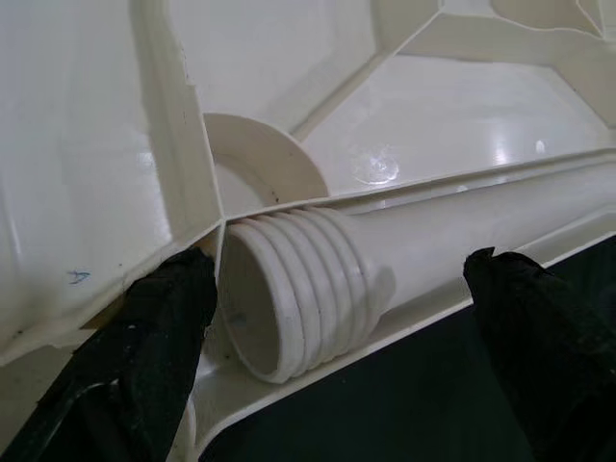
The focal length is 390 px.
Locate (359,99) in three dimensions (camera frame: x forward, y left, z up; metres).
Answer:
(0.169, -0.022, 0.056)

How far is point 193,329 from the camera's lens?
0.09 meters

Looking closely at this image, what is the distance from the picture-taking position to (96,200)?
3.84 inches

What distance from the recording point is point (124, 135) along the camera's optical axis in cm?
10.5

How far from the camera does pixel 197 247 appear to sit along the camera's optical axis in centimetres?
9.7

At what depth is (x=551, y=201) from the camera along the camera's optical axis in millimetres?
189

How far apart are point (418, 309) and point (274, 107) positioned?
3.45 inches

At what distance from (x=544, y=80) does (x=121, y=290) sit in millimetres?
283

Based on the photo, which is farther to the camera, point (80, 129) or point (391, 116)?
point (391, 116)

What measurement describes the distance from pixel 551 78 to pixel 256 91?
0.729ft

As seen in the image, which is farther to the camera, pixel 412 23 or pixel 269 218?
pixel 412 23

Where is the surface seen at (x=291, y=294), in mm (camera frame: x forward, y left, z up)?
(94, 4, -16)

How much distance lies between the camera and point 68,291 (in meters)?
0.09

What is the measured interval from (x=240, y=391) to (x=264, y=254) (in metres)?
0.04

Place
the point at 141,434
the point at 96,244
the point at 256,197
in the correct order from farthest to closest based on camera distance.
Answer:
the point at 256,197
the point at 96,244
the point at 141,434

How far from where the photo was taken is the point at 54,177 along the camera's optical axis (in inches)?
3.72

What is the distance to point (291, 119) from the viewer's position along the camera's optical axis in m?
0.15

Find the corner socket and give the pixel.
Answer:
(259, 155)
